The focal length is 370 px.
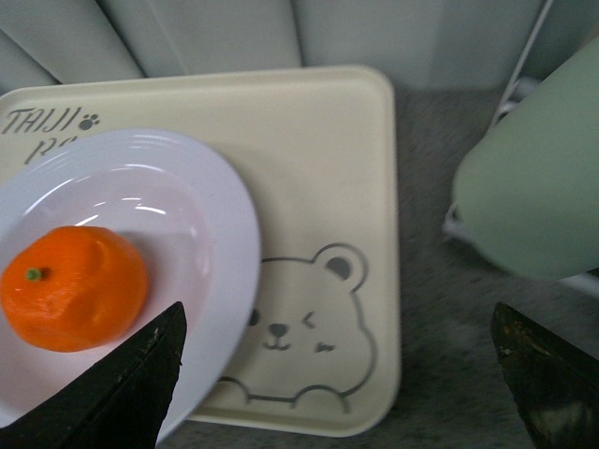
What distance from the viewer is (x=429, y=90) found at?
0.30 meters

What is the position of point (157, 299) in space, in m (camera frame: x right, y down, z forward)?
(-0.094, 0.046, 0.244)

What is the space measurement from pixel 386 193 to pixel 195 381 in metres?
0.16

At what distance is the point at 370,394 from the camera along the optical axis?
198mm

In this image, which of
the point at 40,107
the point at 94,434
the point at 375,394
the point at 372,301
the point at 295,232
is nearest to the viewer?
the point at 94,434

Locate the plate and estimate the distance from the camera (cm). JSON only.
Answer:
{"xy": [220, 220], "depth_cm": 23.4}

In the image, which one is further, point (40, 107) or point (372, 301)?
point (40, 107)

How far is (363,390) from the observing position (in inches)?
7.87

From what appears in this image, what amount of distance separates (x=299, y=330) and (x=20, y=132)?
0.33 metres

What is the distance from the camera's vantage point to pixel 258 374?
0.702 feet

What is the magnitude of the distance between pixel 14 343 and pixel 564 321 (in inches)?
12.98

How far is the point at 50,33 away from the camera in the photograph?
29.3 cm

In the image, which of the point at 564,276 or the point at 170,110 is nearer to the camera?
the point at 564,276

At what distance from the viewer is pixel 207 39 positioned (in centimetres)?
29.0

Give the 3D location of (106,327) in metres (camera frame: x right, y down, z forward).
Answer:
(-0.107, 0.055, 0.204)

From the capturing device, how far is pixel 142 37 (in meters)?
0.31

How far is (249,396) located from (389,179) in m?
0.16

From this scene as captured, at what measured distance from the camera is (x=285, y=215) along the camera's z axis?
0.851 feet
